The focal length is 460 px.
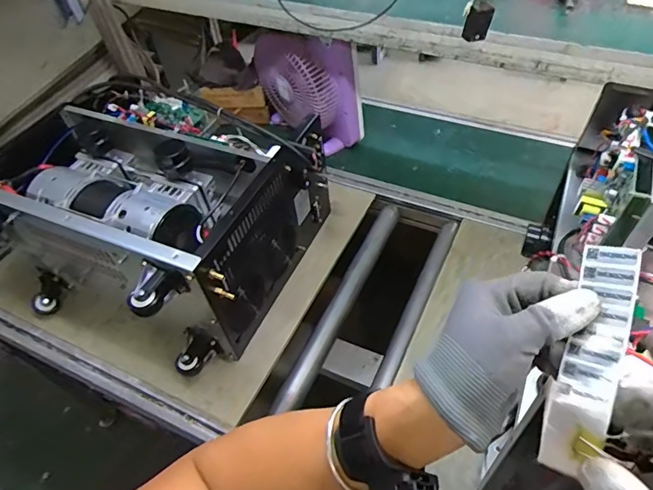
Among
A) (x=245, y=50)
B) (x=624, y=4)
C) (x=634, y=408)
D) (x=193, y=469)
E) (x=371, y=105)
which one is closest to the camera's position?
(x=634, y=408)

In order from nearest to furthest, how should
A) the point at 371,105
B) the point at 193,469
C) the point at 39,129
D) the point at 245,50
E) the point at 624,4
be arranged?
the point at 193,469
the point at 624,4
the point at 39,129
the point at 371,105
the point at 245,50

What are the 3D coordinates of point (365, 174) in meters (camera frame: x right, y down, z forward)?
(0.104, -0.182, 1.190)

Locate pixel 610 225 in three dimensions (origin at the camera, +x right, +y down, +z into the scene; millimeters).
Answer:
(341, -24, 535)

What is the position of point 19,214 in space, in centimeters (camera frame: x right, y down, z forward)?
(-54.5, -5.4, 84.8)

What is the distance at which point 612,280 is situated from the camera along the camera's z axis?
26.2cm

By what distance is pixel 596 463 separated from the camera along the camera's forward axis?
0.702ft

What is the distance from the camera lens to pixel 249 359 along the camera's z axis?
86.0 cm

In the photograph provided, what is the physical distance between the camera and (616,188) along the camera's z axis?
1.833ft

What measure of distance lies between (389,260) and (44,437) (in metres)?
1.461

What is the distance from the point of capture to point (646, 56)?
672mm

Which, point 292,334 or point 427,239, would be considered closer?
point 292,334

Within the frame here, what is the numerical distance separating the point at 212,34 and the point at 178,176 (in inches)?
31.55

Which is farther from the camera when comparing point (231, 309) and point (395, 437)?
point (231, 309)

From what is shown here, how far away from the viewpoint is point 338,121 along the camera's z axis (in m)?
1.164

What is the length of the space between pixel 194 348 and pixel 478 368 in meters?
0.671

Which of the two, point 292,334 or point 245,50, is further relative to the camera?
point 245,50

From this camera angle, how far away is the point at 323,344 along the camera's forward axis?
90.0 centimetres

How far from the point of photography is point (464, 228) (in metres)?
1.028

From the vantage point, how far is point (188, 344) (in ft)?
2.737

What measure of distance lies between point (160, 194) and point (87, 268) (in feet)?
1.061

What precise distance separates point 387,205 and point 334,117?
0.261 metres

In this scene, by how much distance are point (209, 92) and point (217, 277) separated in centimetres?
77.3
